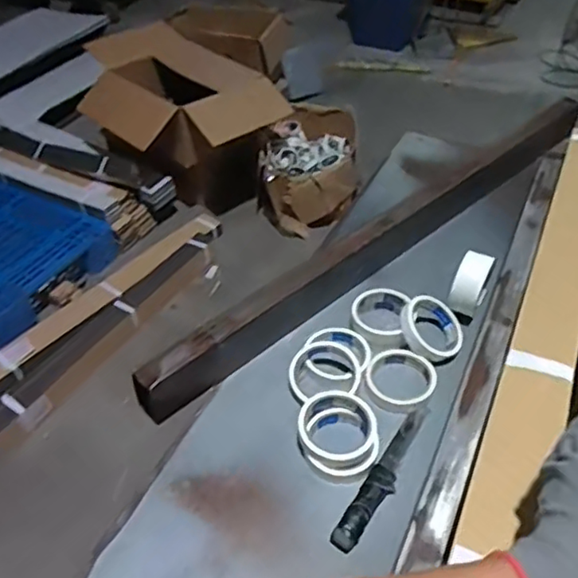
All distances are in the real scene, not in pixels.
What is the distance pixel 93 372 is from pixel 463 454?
1.084 m

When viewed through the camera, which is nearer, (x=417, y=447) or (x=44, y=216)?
(x=417, y=447)

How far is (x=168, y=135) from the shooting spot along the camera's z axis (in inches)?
64.89

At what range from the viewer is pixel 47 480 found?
4.804 ft

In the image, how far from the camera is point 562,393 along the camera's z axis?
2.044 feet

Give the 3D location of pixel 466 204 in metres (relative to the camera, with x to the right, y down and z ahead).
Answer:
(0.296, -0.142, 0.999)

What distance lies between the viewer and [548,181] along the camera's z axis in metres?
0.952

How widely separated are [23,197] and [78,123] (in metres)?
0.442

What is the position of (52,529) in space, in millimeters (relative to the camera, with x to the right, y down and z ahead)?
(-576, 585, 1480)

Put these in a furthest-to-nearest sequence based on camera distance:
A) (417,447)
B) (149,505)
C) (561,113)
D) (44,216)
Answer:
(44,216)
(561,113)
(417,447)
(149,505)

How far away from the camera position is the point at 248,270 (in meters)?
1.843

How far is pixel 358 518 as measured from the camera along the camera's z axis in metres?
0.637

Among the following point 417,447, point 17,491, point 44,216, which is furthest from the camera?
point 44,216

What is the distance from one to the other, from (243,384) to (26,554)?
3.415ft

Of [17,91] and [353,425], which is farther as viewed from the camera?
[17,91]

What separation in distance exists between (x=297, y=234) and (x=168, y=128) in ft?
1.650

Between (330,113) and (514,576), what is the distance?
6.050 ft

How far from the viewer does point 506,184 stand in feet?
3.503

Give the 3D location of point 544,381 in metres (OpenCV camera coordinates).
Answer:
(0.267, 0.097, 0.631)

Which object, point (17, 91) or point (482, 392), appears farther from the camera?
point (17, 91)

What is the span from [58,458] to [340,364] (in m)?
0.990

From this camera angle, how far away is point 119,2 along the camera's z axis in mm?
2168

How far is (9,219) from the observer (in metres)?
1.604
